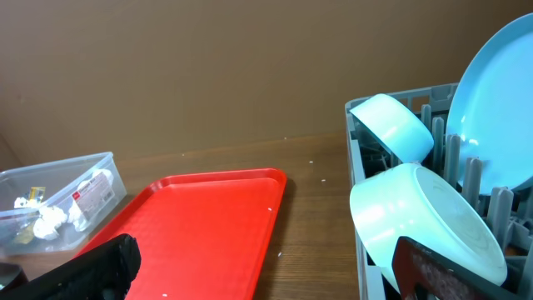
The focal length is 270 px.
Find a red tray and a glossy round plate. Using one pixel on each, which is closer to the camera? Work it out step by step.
Red tray: at (198, 219), depth: about 43.6 cm
Glossy round plate: at (491, 109), depth: about 32.6 cm
Depths: 32.6 < 43.6
Answer: glossy round plate
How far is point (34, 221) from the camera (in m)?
0.406
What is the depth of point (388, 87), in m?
0.552
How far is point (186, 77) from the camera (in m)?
0.626
